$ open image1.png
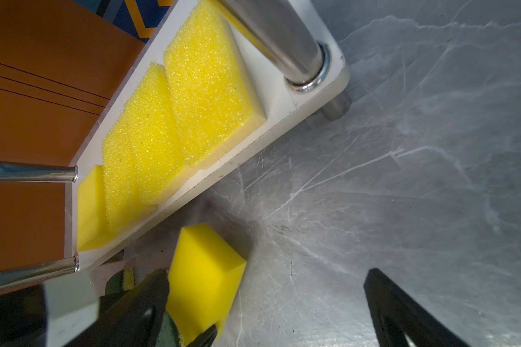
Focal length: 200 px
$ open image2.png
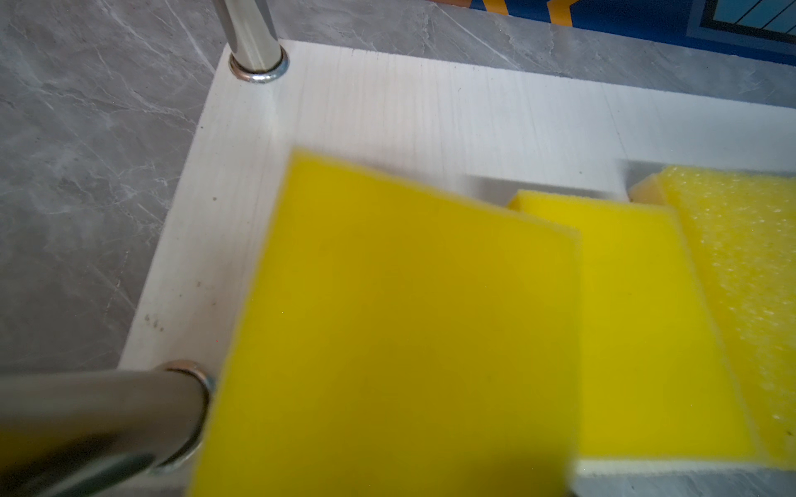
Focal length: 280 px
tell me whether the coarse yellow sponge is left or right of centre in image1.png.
left
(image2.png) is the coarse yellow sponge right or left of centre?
right
